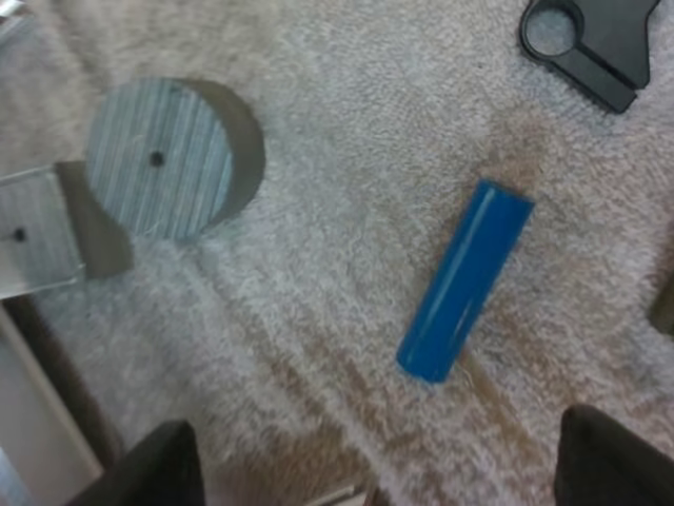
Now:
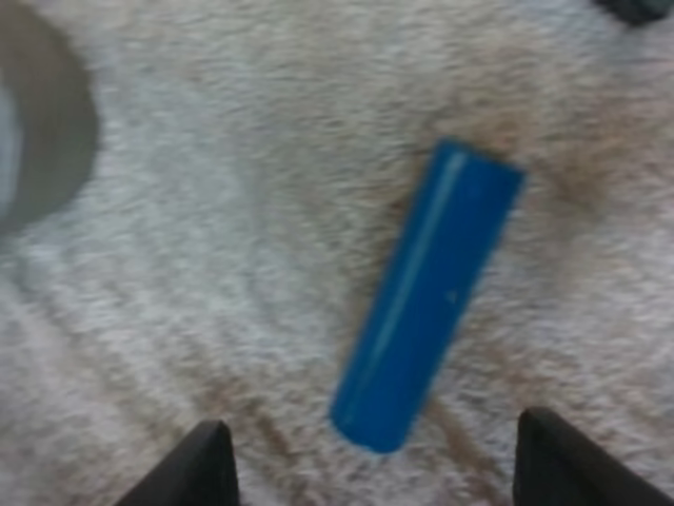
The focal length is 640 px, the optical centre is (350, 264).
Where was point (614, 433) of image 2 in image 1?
[589, 381]
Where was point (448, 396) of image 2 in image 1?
[476, 351]
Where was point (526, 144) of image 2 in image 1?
[537, 184]
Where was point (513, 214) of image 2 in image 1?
[526, 229]
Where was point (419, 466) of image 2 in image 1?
[454, 399]
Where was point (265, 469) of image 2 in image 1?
[349, 398]
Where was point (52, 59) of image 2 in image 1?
[245, 122]
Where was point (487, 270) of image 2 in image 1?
[507, 265]
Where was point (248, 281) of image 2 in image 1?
[347, 268]
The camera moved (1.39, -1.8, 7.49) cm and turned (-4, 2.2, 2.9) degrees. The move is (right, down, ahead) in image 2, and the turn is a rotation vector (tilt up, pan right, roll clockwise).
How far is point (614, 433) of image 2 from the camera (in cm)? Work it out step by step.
Match in image 1: (589, 381)
Lens distortion: small
With the camera's turn undone = (589, 381) rotated by (4, -2.2, -2.9) degrees = (564, 323)
Shift in y = 323 - 433 = -110 px
Pixels from centre = 323 - 264 = 59 px
Depth = (focal length · move down - pixels from centre · move ahead) / shift = (640 · (-1.8) - 59 · 7.49) / (-110) = (-1152 - 441.91) / (-110) = -1593.91 / (-110) = 14.5 cm
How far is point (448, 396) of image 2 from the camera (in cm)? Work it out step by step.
Match in image 1: (476, 351)
Lens distortion: small
With the camera's turn undone = (476, 351) rotated by (4, -2.2, -2.9) degrees = (453, 300)
Shift in y = 300 - 396 = -96 px
Pixels from centre = 300 - 264 = 36 px
Depth = (focal length · move down - pixels from centre · move ahead) / shift = (640 · (-1.8) - 36 · 7.49) / (-96) = (-1152 - 269.64) / (-96) = -1421.64 / (-96) = 14.8 cm
